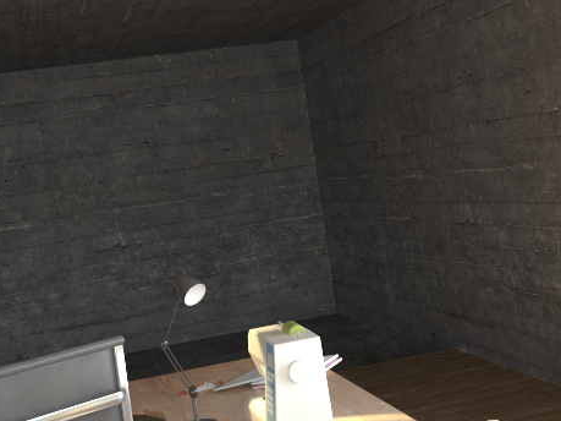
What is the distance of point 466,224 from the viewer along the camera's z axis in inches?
264

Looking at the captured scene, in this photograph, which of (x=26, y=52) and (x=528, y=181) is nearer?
(x=528, y=181)

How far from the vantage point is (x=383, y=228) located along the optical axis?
8.39 metres

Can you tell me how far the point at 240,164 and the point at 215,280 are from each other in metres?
1.08

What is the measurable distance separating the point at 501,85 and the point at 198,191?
450cm

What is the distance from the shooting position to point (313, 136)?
32.9 feet

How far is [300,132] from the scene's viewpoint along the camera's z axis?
1010 centimetres

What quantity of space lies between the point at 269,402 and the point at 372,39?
18.7ft

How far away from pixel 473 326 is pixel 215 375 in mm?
3522

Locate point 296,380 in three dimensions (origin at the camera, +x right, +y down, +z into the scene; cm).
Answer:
(4, 38, 248)

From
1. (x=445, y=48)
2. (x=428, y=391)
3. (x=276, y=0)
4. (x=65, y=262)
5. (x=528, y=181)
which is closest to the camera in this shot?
(x=528, y=181)

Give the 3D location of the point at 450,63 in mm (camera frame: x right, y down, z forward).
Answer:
(1046, -906, 6546)

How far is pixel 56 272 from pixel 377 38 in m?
3.68

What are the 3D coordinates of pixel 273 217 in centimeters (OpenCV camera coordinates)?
(-6, 6, 1005)

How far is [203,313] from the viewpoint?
32.6 ft

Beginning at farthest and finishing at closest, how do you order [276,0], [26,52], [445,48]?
[26,52]
[276,0]
[445,48]

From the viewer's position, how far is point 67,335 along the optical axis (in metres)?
9.67

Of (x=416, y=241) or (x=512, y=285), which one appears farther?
(x=416, y=241)

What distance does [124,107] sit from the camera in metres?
9.75

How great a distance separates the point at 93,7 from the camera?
6711 millimetres

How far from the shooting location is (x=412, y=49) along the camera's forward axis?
715 cm

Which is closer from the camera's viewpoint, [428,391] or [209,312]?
[428,391]

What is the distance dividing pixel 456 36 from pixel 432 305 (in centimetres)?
208
